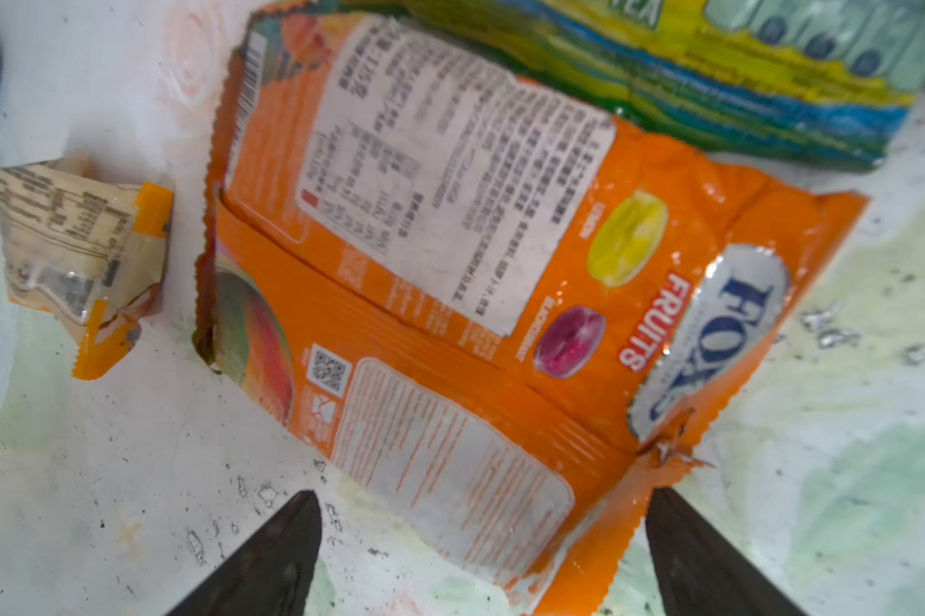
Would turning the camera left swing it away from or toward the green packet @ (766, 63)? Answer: away from
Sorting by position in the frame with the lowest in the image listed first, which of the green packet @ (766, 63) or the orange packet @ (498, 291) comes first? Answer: the orange packet
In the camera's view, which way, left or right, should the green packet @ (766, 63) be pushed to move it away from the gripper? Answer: right
